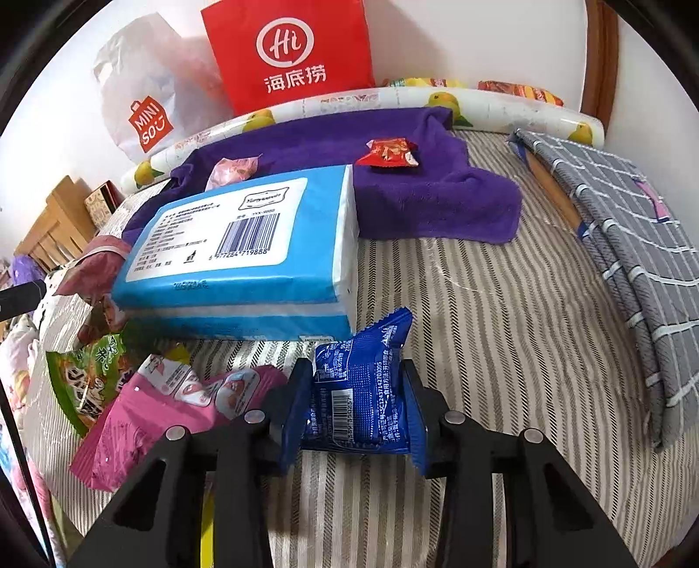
Operator: Along the viewing direction, how far away is the spot at pixel (171,382)? In cm, please. Roughly is fine. Spell it out.
Robot: nine centimetres
Operator: what's the real distance the blue tissue pack near (236,245) to the striped bed cover near (481,341)
In cm, please. Roughly is fine. Spell it out.
Robot: thirteen centimetres
Operator: Which is farther from the spot the photo was taken from, the striped bed cover near (481,341) or the spot at pixel (336,366)?
Robot: the striped bed cover near (481,341)
Operator: I want to know how far the blue tissue pack near (236,245) is from the camera. In cm, please. Roughly is fine. Spell it out.
Robot: eleven centimetres
Operator: Does the small blue snack packet near (361,385) appear closer to the camera than the spot at pixel (201,173) in this picture? Yes or no?
Robot: yes
Operator: How far apart are the spot at pixel (171,382) and the spot at pixel (336,366) in real space, point to point? In cm, please. Roughly is fine. Spell it out.
Robot: seven centimetres
Operator: How much is the distance from the small blue snack packet near (361,385) to the spot at pixel (201,173)? In cm, please. Roughly is fine. Spell it out.
Robot: thirty-four centimetres
